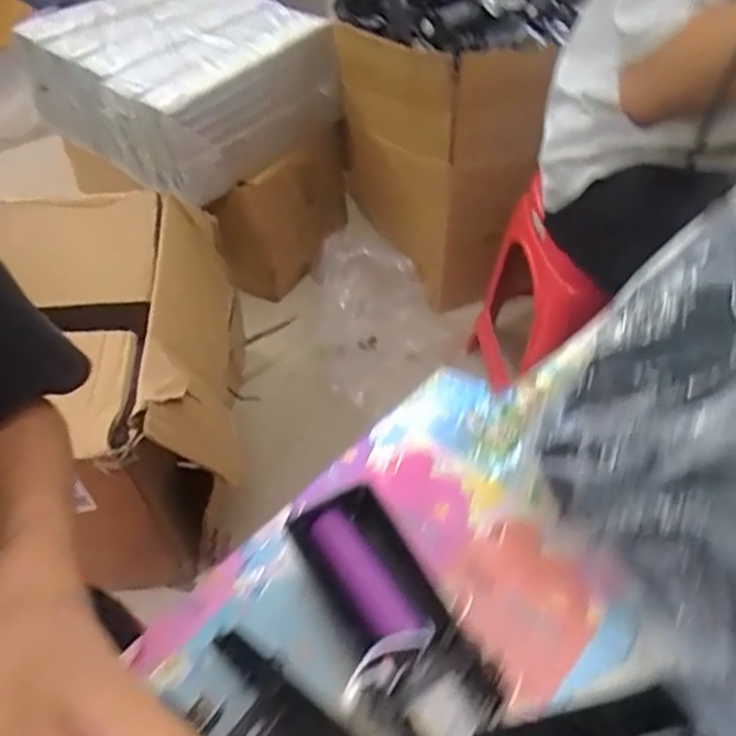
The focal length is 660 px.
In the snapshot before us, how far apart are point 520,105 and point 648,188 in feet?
1.25

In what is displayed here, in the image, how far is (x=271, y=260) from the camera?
143.6 cm

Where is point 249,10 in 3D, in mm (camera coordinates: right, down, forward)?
(-240, -726, 1342)

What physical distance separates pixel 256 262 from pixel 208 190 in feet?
0.69

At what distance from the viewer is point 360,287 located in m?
1.40

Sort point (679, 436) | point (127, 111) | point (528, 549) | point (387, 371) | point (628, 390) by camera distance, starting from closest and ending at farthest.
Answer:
1. point (679, 436)
2. point (628, 390)
3. point (528, 549)
4. point (127, 111)
5. point (387, 371)

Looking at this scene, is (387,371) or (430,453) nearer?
(430,453)

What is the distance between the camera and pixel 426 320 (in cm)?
134.6

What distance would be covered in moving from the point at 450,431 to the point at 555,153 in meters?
0.62

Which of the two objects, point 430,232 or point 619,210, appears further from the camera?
point 430,232

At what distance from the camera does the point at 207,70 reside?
120.2 centimetres

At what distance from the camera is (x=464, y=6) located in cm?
125.8

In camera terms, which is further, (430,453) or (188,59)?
(188,59)

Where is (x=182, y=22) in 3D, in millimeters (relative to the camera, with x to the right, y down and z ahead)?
(-355, -662, 1276)

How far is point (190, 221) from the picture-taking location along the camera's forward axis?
3.796 feet

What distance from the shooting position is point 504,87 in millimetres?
1060

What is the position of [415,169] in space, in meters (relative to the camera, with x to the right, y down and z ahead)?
(0.094, -0.388, 1.280)

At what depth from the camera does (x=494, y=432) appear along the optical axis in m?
0.35

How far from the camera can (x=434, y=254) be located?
4.710ft

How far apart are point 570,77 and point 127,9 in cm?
85.7

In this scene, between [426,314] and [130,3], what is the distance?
2.736 ft

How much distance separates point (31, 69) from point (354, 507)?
4.364ft

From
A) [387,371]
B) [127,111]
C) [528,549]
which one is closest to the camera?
[528,549]
